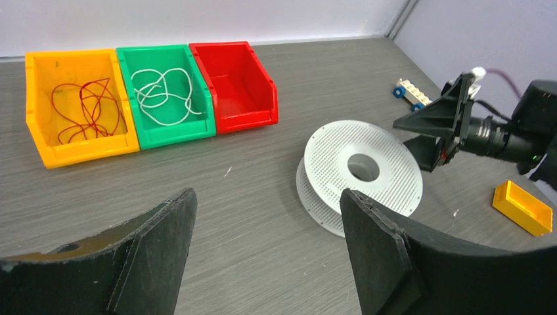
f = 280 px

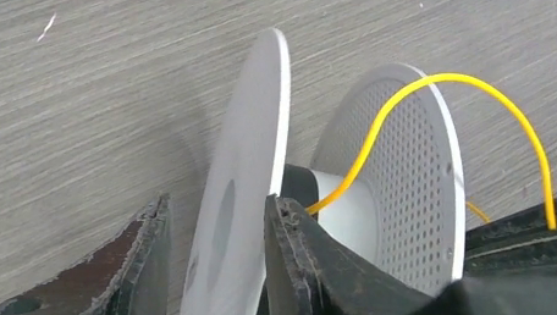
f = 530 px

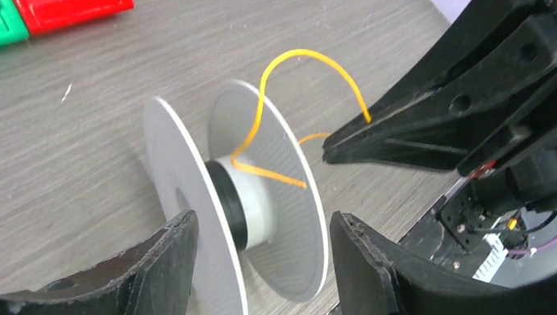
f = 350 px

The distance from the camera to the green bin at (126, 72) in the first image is 17.5 in.
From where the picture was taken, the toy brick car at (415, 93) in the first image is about 28.0 in away.
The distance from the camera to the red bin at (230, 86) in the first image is 23.5 in.
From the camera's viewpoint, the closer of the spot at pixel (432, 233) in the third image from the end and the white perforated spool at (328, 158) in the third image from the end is the spot at pixel (432, 233) in the third image from the end.
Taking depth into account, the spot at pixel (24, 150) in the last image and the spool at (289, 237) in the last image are 11.4 in apart.
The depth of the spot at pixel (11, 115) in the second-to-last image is 13.2 in.
